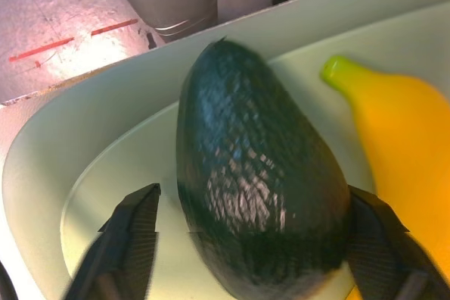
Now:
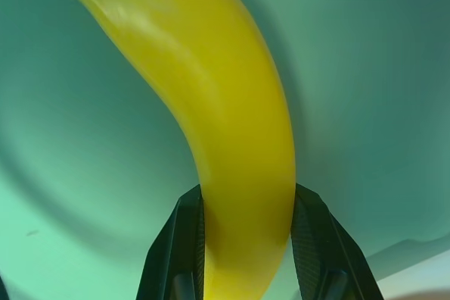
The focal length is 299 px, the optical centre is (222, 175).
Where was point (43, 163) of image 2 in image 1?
hidden
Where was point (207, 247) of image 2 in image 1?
out of view
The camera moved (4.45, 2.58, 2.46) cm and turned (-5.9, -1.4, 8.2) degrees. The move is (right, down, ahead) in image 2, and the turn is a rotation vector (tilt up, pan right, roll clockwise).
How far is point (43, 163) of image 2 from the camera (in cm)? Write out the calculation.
Match in image 1: hidden, so can't triangulate
Depth ~ 13.1 cm
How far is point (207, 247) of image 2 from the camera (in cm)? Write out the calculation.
Match in image 1: out of view, so can't triangulate
Depth ~ 12.0 cm
